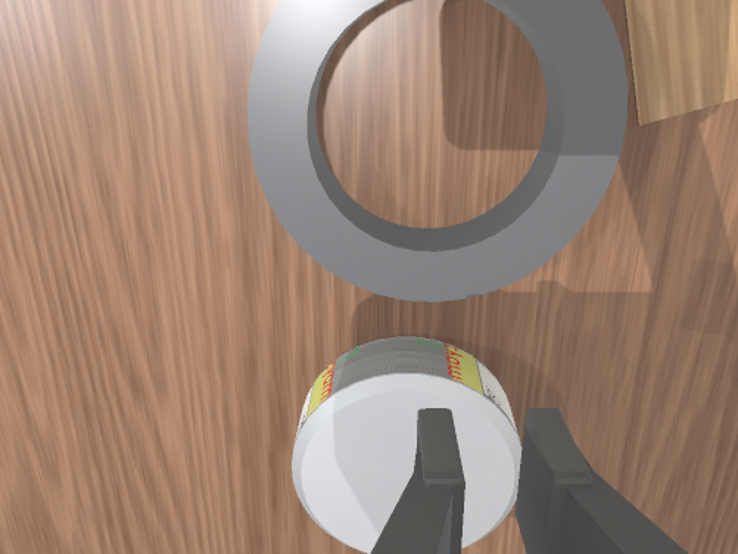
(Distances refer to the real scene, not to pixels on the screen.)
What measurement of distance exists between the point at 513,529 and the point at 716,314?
12.5 cm

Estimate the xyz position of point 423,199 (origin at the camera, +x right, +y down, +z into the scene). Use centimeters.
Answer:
(1.9, -2.7, 22.1)

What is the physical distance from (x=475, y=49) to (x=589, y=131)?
46 mm

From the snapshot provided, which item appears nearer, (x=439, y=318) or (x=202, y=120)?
(x=202, y=120)

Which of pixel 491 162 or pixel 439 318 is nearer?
pixel 491 162

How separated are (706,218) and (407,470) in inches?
5.38

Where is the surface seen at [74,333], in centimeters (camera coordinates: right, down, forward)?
(-11.6, 2.2, 24.7)

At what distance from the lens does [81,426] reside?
0.264m

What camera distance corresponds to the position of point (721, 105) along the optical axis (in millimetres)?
206

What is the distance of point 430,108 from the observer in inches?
8.25

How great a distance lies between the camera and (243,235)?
229mm

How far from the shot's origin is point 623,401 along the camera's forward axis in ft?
0.817

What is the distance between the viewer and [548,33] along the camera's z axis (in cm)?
17.7

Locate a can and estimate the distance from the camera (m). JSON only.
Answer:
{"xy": [379, 436], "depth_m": 0.218}

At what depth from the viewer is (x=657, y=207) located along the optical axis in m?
0.219

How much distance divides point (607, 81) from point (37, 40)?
0.177 metres

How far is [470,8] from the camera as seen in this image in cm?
19.8
